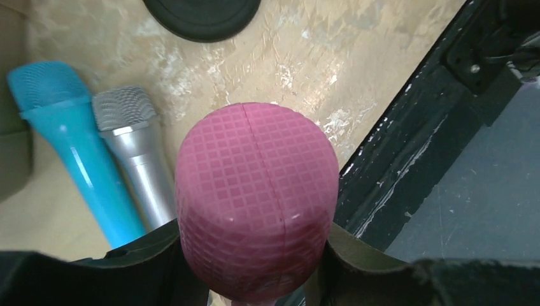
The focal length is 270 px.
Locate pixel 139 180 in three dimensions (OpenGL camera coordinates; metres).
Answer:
(-0.116, -0.021, -0.235)

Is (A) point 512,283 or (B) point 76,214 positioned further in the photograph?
(B) point 76,214

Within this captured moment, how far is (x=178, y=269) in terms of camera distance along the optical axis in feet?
0.260

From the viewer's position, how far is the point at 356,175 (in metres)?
0.314

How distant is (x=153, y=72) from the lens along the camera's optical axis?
0.250 metres

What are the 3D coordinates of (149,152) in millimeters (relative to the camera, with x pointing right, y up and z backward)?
(-105, 2, -230)

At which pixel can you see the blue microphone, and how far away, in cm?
(70, 146), 21.3 cm

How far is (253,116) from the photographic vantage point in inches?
2.75

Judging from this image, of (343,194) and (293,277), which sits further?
(343,194)

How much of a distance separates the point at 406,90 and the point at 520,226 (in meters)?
0.273

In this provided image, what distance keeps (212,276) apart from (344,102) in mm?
257

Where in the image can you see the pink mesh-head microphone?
(256, 197)

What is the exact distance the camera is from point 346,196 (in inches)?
12.43

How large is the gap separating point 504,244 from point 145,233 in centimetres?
46.8

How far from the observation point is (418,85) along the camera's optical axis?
30.6cm

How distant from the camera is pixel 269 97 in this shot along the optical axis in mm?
278

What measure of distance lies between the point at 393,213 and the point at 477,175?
0.412ft

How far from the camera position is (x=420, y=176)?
329mm

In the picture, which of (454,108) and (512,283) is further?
(454,108)
